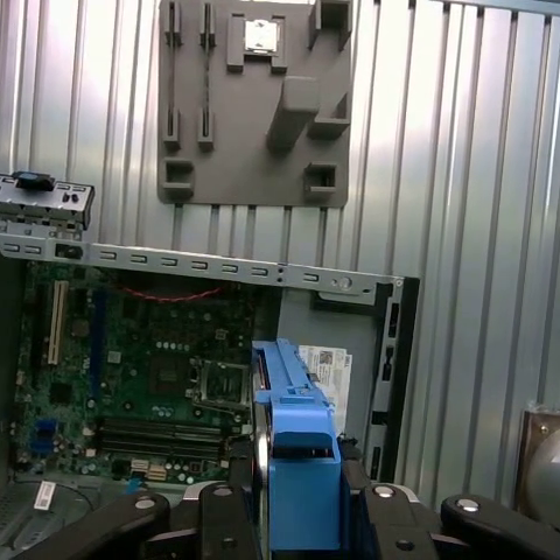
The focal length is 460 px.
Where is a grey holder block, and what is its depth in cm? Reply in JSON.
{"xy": [296, 110], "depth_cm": 36.2}
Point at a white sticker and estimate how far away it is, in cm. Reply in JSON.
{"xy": [48, 487], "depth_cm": 44.0}
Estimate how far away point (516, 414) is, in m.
0.53
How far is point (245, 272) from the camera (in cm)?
33.5
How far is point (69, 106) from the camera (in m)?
0.49
